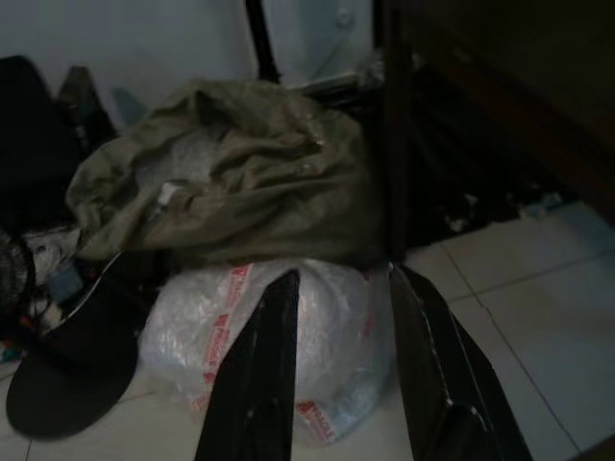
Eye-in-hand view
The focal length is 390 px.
### what is distance of the surface at <26, 368> to the camera
a: 0.94 metres
b: 0.10 metres
c: 0.45 metres
d: 0.21 metres
a: 0.94 metres

### What's the range from the camera to the surface at <30, 254>?
a: 0.68 metres
b: 3.23 metres
c: 1.48 metres
a: 0.68 metres

### Distance of the surface at <86, 119> from the lens?
a: 0.55 metres
b: 1.15 metres
c: 0.26 metres
d: 2.38 metres
b: 1.15 metres

### Please tell me the depth of the surface at <86, 292> as seen from the camera.
a: 1.07 metres
b: 2.16 metres
a: 1.07 metres

### I'd like the distance from the camera to the surface at <185, 246>.
a: 0.42 metres
b: 0.79 metres
b: 0.79 metres

### Give me the depth of the surface at <593, 92>.
a: 0.30 metres
b: 0.51 metres
a: 0.30 metres

